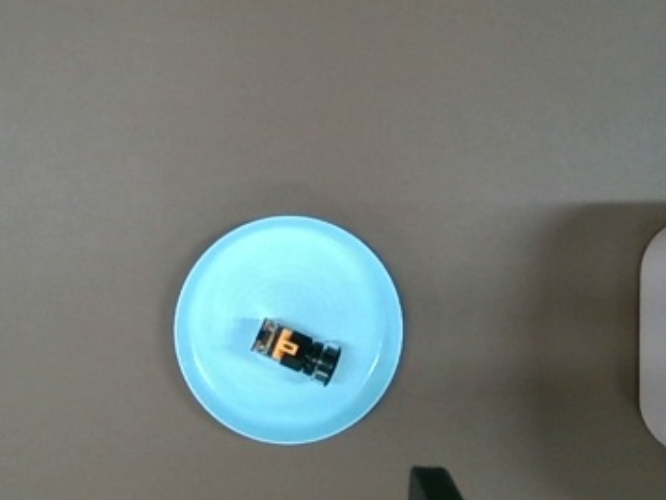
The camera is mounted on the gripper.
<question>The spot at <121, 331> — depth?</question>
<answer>Approx. 0.593 metres</answer>
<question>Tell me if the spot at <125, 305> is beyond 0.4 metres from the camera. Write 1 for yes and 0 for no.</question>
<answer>1</answer>
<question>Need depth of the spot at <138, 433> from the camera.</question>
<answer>Approx. 0.597 metres</answer>
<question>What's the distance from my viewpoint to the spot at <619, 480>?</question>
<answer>Approx. 0.658 metres</answer>
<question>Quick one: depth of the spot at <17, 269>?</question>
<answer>Approx. 0.579 metres</answer>
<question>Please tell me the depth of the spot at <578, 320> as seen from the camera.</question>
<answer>Approx. 0.650 metres</answer>
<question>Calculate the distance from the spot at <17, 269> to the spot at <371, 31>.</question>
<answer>Approx. 0.358 metres</answer>
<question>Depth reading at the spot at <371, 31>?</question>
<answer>Approx. 0.619 metres</answer>
